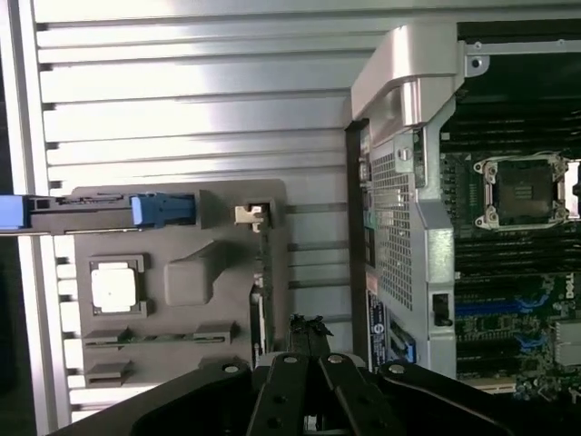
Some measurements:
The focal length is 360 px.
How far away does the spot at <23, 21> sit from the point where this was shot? About 361 millimetres from the camera.
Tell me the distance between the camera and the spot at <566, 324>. 366 millimetres or so.
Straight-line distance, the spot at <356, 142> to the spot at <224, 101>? It's about 142 millimetres.
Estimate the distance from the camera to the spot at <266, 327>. Around 302 millimetres.
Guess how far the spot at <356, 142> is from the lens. The depth is 358 millimetres.
